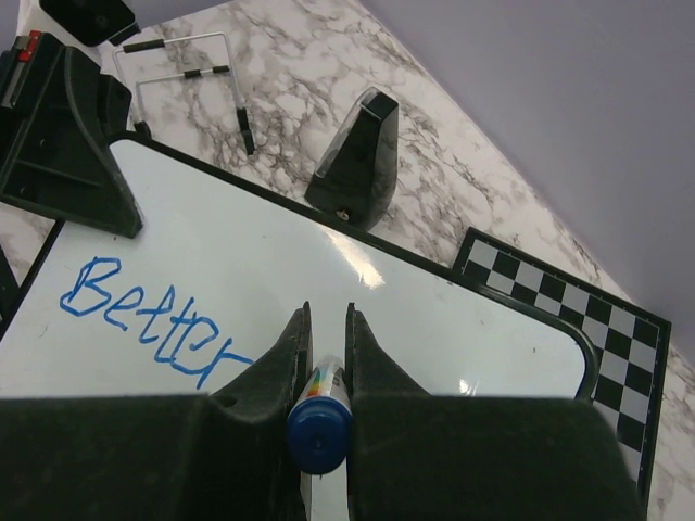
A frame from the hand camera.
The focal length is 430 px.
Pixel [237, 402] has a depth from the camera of 7.0 cm.
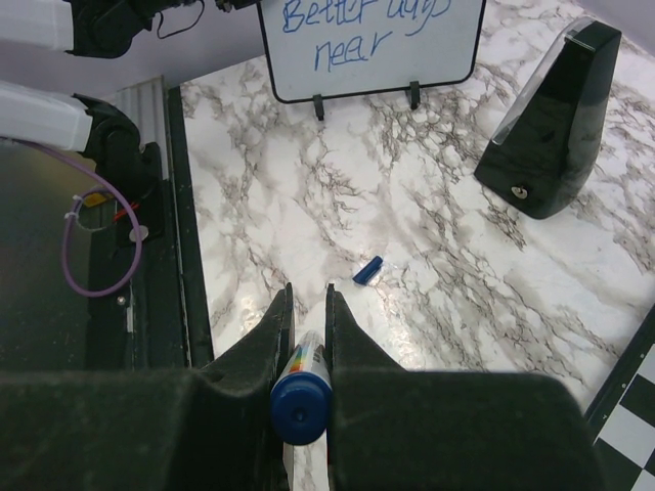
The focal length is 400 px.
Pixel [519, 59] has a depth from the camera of 63.0 cm.
